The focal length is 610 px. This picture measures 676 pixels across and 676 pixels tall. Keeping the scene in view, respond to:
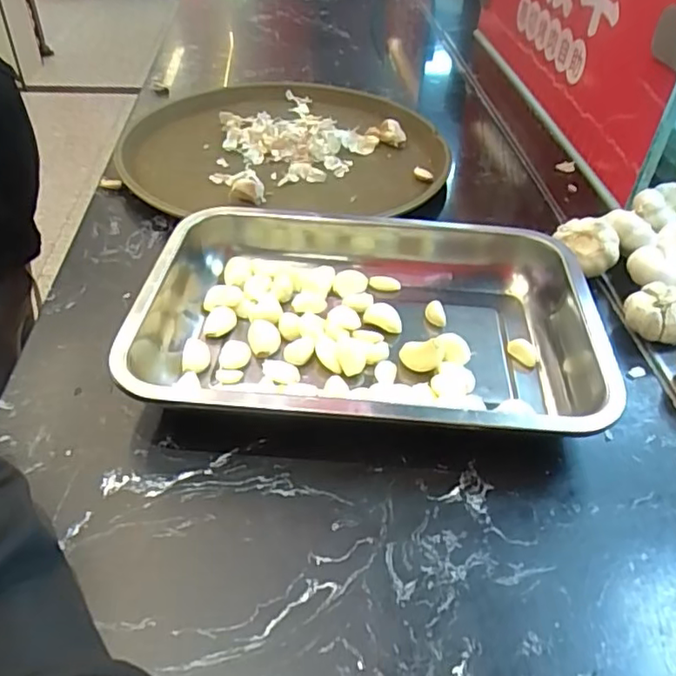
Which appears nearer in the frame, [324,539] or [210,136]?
[324,539]

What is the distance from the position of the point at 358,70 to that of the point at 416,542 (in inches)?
23.61

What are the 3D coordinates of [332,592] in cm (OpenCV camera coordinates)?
(-0.2, 13.2, 32.3)

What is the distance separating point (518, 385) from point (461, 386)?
0.05 m

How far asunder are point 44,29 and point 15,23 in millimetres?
238

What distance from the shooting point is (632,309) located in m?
0.45

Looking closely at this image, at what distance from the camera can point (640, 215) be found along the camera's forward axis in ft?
1.60

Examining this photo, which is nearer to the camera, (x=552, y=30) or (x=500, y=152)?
(x=552, y=30)

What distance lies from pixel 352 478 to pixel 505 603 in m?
0.11

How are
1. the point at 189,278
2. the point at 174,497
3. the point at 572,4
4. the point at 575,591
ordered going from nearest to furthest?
the point at 575,591
the point at 174,497
the point at 189,278
the point at 572,4

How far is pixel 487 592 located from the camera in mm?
325

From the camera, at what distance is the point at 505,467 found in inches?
14.94

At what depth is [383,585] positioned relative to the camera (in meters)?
0.33

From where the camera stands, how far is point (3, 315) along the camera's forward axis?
0.83 m

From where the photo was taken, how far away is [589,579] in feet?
1.08

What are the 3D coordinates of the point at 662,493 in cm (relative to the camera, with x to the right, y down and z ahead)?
(19.6, 9.4, 36.5)

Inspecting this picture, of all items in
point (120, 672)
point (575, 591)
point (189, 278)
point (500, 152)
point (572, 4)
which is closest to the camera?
point (120, 672)

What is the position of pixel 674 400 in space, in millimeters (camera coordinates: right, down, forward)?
(231, 43, 413)

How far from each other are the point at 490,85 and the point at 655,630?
691 millimetres

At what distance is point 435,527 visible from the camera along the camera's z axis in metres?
0.35

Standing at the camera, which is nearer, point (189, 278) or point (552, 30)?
point (189, 278)

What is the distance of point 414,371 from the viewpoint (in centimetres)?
43.1

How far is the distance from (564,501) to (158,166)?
1.498 ft
